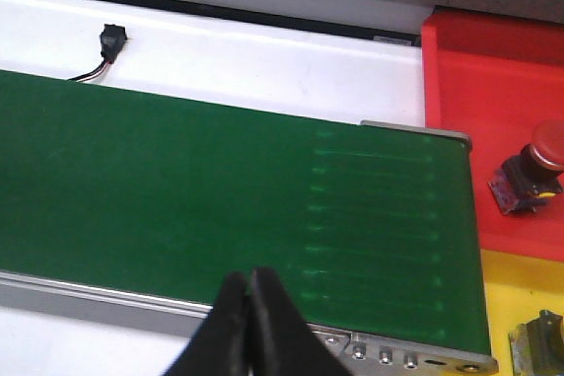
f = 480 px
### What side-to-side motion aligns the claw with the yellow tray seen at [523, 285]?
Roughly 7.7 in right for the yellow tray seen at [523, 285].

### Determine if the end effector, advanced 5 in along its pointing direction, would still be short of the red button seen at [547, 138].
yep

### Is the red button seen at [547, 138] located at the right of the gripper, in this picture?
yep

### Is the yellow tray seen at [523, 285] beyond where the jaws end up after a 4 in advance along their pointing direction?
yep

